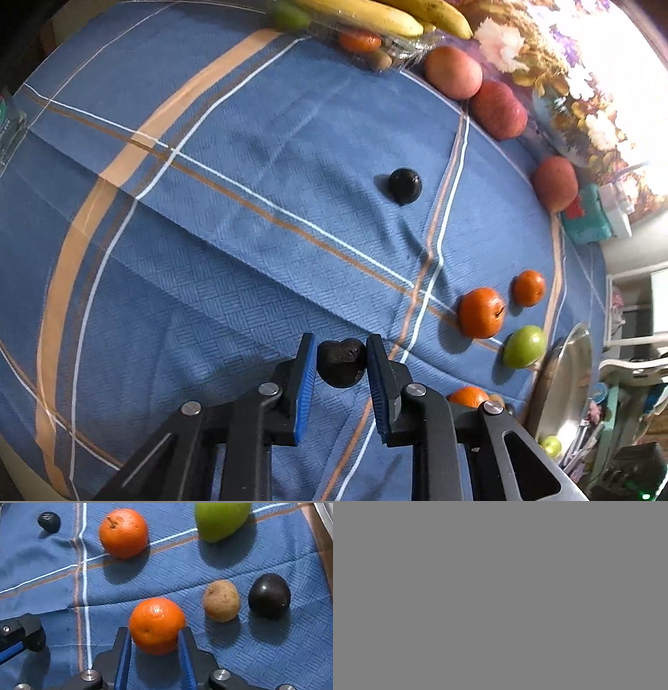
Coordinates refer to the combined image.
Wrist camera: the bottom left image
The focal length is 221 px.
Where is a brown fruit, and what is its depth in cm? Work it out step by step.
Position in the image: (221, 600)
Edges: (215, 580), (227, 621)
Size in pixels = sqrt((227 - 215)^2 + (621 - 580)^2) = 43 px
Physical size ≈ 2.7 cm
Distance = focal length * physical size / size in pixels = 221 * 2.7 / 43 = 13.9 cm
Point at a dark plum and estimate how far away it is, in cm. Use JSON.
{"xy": [269, 595], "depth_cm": 11.7}
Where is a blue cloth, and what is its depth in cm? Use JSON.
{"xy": [279, 653], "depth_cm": 12.0}
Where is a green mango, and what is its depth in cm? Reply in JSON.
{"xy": [222, 506], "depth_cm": 13.2}
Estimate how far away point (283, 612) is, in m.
0.116
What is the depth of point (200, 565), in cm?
15.8
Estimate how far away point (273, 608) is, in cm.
11.6
